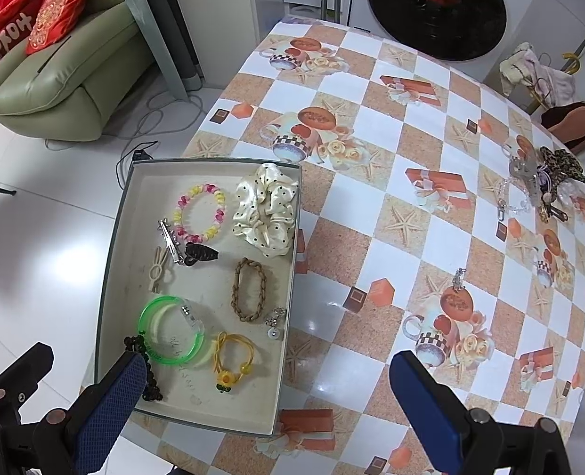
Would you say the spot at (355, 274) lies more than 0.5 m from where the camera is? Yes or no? no
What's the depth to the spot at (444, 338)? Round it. 0.30 m
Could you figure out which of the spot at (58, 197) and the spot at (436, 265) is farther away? the spot at (58, 197)
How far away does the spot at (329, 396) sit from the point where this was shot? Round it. 0.28 m
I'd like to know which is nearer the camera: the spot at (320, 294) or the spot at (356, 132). the spot at (320, 294)
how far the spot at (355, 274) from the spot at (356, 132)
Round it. 0.20 m
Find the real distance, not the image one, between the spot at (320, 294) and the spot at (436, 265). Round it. 0.15 m
